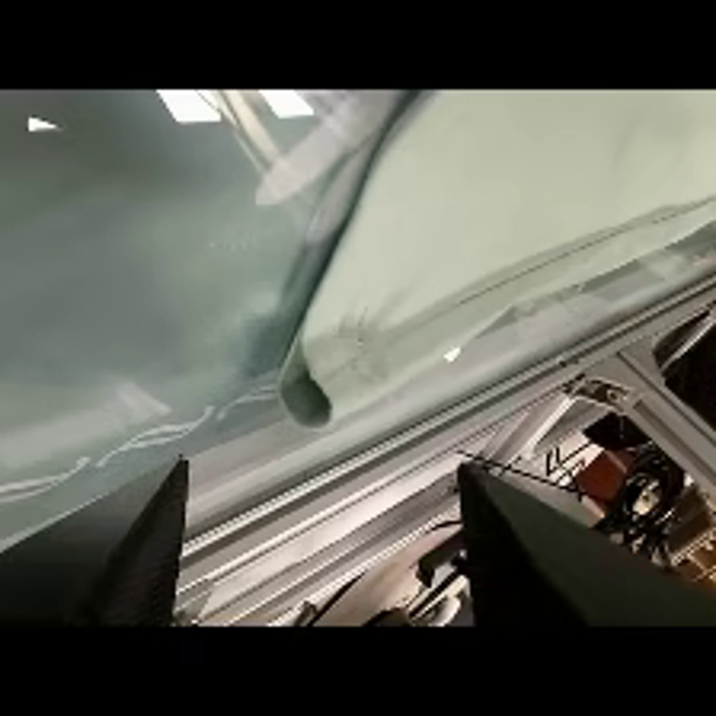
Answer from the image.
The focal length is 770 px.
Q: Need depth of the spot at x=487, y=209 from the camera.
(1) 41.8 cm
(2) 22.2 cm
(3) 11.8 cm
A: 2
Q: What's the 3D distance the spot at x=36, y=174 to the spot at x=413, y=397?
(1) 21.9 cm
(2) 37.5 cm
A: 1
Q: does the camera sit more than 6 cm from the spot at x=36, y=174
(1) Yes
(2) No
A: 1
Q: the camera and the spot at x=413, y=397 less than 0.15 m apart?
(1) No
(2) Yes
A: 1
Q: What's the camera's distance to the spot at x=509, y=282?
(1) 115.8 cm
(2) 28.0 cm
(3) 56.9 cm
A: 2
